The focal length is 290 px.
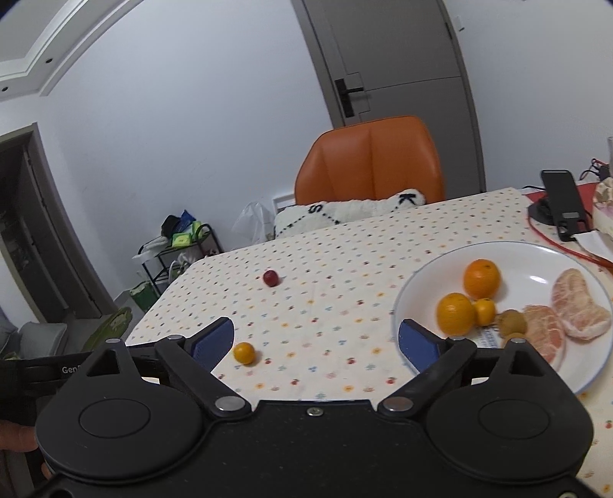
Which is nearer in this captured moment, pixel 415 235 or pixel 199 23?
pixel 415 235

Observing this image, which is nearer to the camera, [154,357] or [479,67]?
[154,357]

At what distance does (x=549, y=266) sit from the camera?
0.716 feet

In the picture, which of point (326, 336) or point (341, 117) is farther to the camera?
point (341, 117)

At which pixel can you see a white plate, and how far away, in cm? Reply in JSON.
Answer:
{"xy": [428, 279], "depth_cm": 26.9}

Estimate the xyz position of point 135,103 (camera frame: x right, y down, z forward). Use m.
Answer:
(-1.278, -1.067, 1.538)

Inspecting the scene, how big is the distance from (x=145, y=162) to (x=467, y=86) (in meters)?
2.21

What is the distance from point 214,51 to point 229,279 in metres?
1.64

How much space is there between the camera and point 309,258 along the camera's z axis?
18.17 inches

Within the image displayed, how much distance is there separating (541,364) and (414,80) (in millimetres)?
1710

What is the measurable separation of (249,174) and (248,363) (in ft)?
5.30

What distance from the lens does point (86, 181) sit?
1856 millimetres

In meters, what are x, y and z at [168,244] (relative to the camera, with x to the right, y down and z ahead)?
(-1.036, -0.060, 1.842)

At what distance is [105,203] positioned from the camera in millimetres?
1944

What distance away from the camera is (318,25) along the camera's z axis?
124.6 cm

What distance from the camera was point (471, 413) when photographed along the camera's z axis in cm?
4.8

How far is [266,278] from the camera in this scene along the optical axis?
1.351 feet

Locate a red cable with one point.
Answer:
(566, 251)

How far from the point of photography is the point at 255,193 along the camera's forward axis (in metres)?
1.79

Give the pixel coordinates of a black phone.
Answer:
[563, 208]
